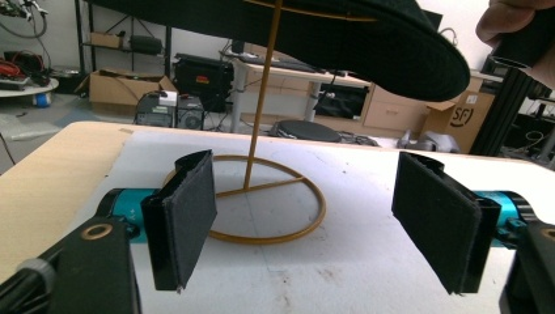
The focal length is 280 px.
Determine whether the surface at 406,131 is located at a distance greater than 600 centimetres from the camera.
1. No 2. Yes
1
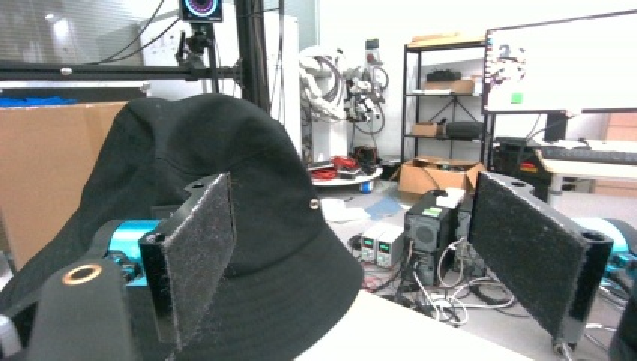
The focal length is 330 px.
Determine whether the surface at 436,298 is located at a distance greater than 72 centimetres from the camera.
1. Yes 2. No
1
